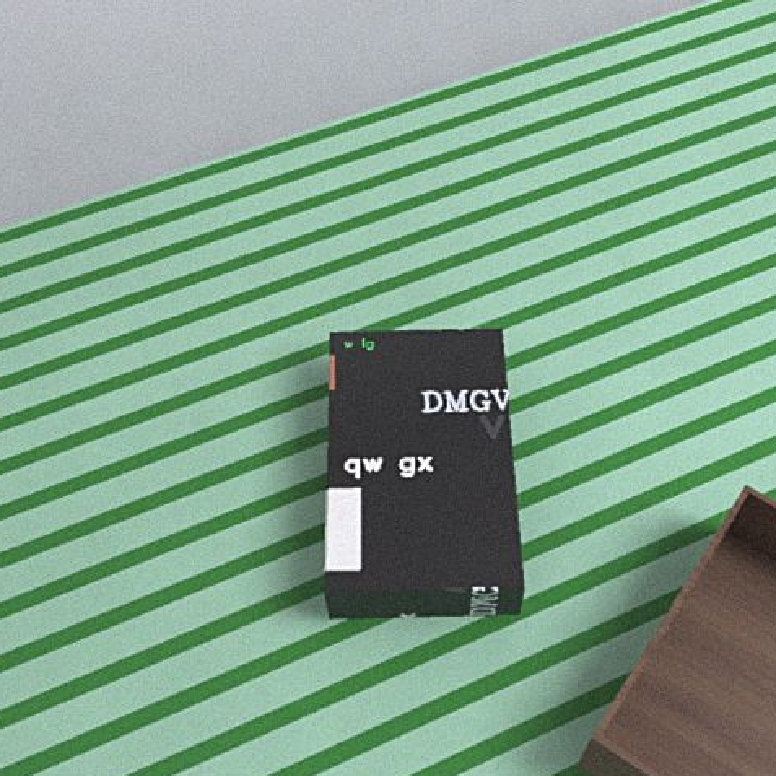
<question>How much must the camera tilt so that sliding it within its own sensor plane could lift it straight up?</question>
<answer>about 57°</answer>
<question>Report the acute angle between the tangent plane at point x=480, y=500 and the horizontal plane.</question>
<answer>about 0°</answer>
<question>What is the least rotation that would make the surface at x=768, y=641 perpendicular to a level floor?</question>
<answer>about 90°</answer>
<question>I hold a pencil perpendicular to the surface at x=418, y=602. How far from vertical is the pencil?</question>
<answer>about 90°</answer>
